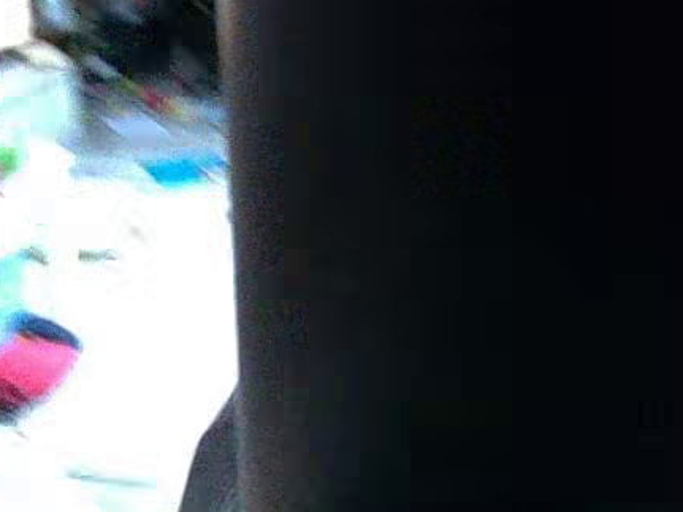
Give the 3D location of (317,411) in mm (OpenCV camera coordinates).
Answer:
(-2, 14, 57)

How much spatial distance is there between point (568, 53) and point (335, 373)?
3.2 centimetres

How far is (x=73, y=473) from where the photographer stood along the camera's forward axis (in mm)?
1051

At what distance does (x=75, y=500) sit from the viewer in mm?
1006

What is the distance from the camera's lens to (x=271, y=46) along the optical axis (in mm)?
52

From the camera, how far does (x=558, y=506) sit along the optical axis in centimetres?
6.1

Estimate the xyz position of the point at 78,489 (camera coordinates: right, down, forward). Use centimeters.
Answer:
(-43.3, 38.2, 102.5)

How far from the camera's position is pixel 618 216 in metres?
0.05

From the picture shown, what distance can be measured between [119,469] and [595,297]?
114.7 centimetres

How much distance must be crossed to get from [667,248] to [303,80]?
0.03m

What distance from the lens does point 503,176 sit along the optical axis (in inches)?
2.11

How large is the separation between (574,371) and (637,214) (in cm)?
1.4

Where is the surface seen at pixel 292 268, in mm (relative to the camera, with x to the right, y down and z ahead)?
(-4, 1, 55)

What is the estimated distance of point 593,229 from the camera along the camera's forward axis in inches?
2.15

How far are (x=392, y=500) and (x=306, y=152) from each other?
3.2 centimetres

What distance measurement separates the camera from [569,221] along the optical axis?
54 millimetres

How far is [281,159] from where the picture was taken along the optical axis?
5.3 cm

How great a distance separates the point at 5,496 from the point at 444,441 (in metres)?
1.14
